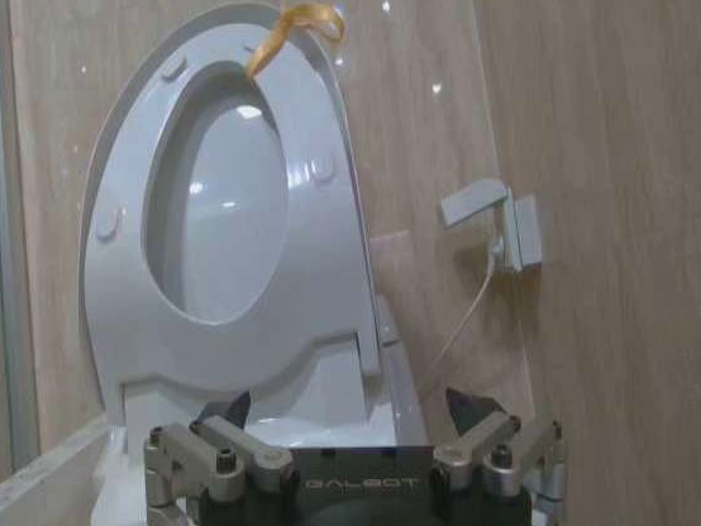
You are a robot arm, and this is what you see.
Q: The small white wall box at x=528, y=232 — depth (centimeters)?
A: about 69.1 centimeters
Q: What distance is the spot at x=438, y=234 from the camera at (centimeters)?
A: about 83.0 centimeters
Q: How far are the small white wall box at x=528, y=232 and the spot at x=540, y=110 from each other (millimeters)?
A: about 146 millimeters
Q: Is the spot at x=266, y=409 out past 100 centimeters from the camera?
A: no
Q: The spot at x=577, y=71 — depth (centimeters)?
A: about 52.9 centimeters
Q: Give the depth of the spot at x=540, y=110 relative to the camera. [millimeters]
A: about 640 millimeters
